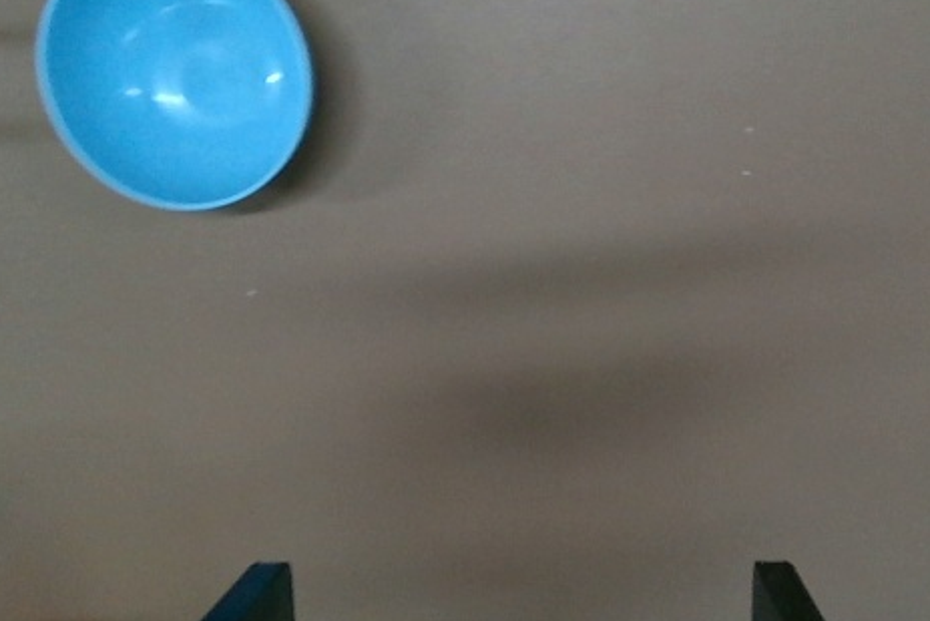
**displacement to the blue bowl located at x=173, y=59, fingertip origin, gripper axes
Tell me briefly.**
208mm left, 161mm up and 271mm forward, gripper frame.

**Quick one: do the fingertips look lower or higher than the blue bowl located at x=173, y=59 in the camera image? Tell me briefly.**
In the camera image, the fingertips appear lower than the blue bowl located at x=173, y=59.

